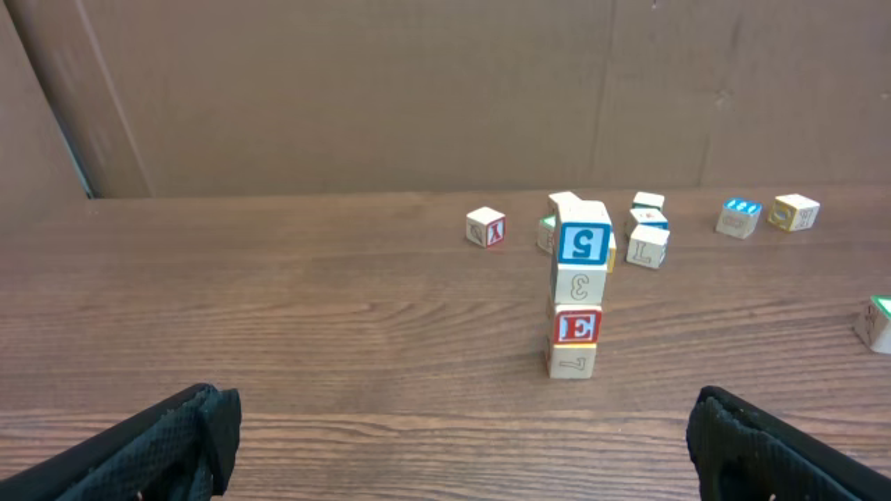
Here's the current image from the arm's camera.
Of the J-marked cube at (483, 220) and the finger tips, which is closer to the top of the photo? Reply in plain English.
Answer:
The J-marked cube at (483, 220) is nearer the top of the photo than the finger tips.
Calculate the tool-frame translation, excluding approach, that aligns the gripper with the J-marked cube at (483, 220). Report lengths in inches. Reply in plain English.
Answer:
It's 1.5 inches to the right and 4.2 inches down in the gripper's frame.
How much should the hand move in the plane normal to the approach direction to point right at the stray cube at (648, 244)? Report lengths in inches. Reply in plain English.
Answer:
In the gripper frame, pointing the fingers straight at the stray cube at (648, 244) calls for a shift of 7.5 inches to the right and 4.3 inches down.
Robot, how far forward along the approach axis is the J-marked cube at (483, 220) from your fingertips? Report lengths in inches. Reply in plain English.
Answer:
Roughly 14.5 inches.
